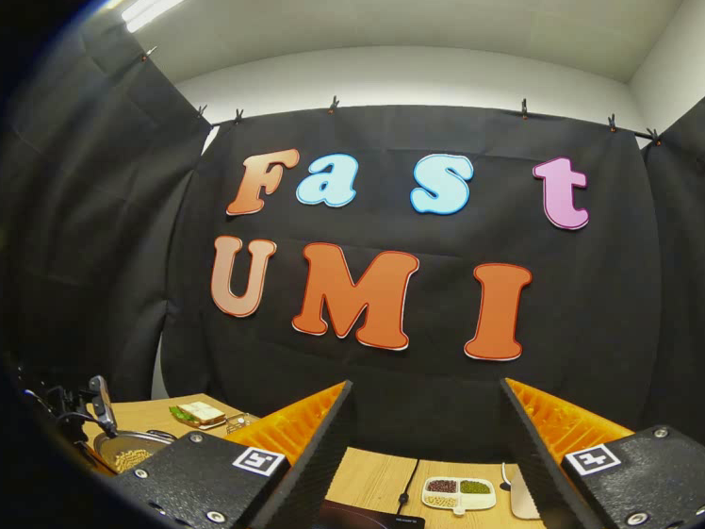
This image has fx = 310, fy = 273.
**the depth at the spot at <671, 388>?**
436 mm

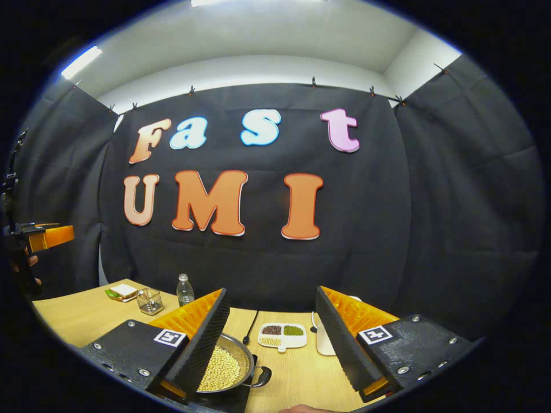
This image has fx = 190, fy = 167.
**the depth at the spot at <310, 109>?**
717 mm

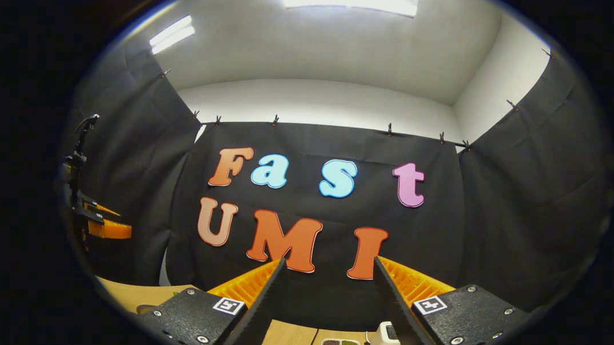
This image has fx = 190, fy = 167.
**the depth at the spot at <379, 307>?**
563 mm

